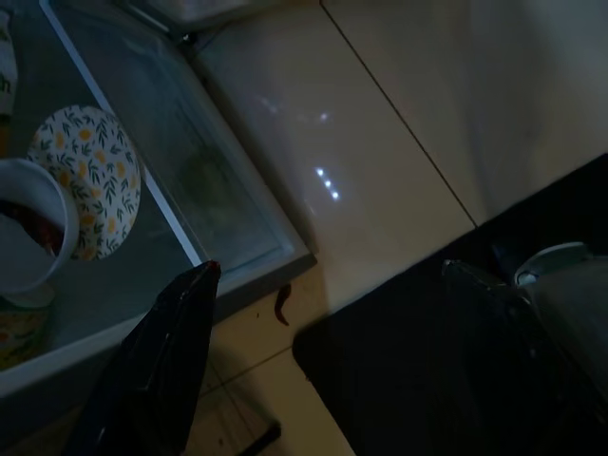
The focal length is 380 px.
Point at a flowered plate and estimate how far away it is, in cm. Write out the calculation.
Pixel: (81, 144)
Edge pixels: (61, 109), (121, 244)
Size in pixels = sqrt((121 - 61)^2 + (244 - 109)^2) = 148 px
True size ≈ 18.0 cm
Depth = focal length * true size / size in pixels = 380 * 18.0 / 148 = 46.2 cm
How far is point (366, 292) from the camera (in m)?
0.688
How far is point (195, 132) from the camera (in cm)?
61.9
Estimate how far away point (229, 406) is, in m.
0.787
